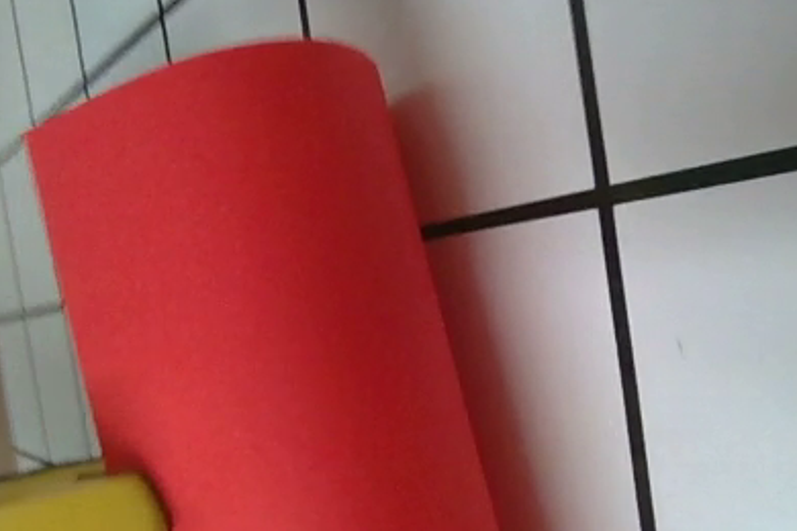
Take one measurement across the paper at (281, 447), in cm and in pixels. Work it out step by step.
Physical size ≈ 6.7 cm
Edges: (152, 481), (462, 400)
Size in pixels = sqrt((462 - 152)^2 + (481 - 400)^2) = 320 px
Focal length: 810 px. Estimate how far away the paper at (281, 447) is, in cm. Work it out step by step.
Distance = focal length * physical size / size in pixels = 810 * 6.7 / 320 = 17.0 cm
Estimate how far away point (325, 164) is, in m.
0.168
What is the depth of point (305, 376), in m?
0.161
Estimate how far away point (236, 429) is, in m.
0.161
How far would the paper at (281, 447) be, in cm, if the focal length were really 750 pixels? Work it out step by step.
Distance = focal length * physical size / size in pixels = 750 * 6.7 / 320 = 15.7 cm
